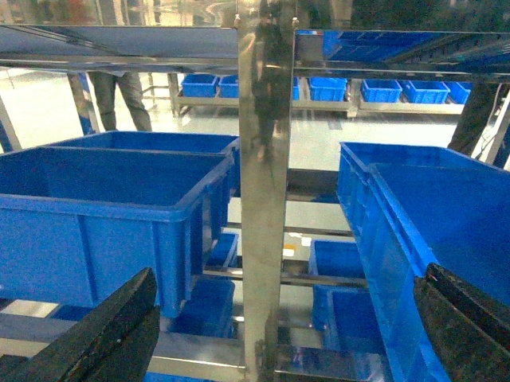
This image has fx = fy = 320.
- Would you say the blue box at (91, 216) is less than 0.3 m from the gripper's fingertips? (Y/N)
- N
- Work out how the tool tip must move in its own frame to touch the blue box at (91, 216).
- 0.222 m left, 0.153 m down and 0.262 m forward
